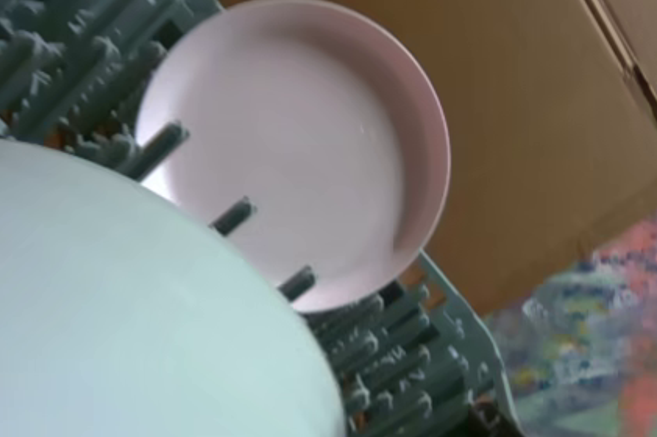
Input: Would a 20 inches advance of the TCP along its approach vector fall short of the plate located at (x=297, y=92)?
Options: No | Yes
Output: No
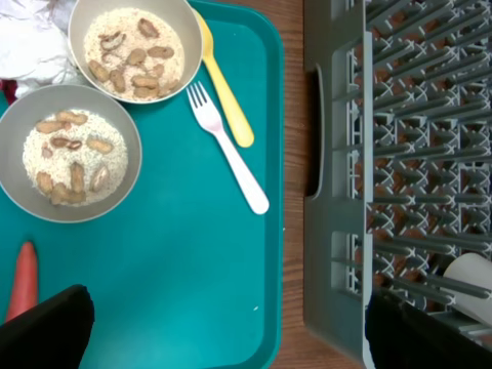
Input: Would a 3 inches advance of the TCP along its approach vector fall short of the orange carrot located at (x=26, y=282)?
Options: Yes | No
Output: Yes
